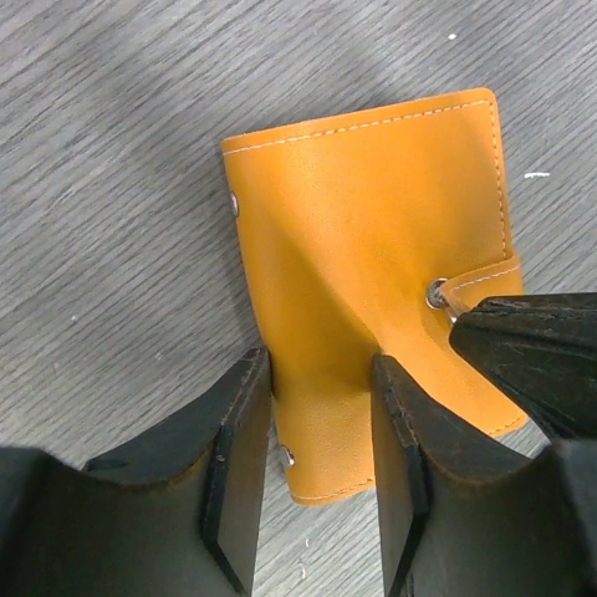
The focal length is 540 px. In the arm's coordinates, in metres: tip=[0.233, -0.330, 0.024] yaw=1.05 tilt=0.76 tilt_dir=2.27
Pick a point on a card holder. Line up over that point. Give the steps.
Card holder: at (371, 274)
Where the gripper would land: (315, 365)
Gap right in the picture ~ 0.013 m
Gap up in the picture ~ 0.026 m
Picture right, in the arm's axes = (cos(yaw), sin(yaw)) = (cos(1.05), sin(1.05)) = (0.498, 0.867)
Picture up, in the arm's axes = (-sin(yaw), cos(yaw)) = (-0.867, 0.498)
Move = gap right * picture right + gap up * picture up = 0.013 * (0.498, 0.867) + 0.026 * (-0.867, 0.498) = (-0.016, 0.024) m
Goal = tip + move = (0.233, -0.330) + (-0.016, 0.024) = (0.217, -0.306) m
Distance to move = sqrt((-0.016)**2 + 0.024**2) = 0.029 m
Lined up already (within 0.02 m)? 0.029 >= 0.02, so no
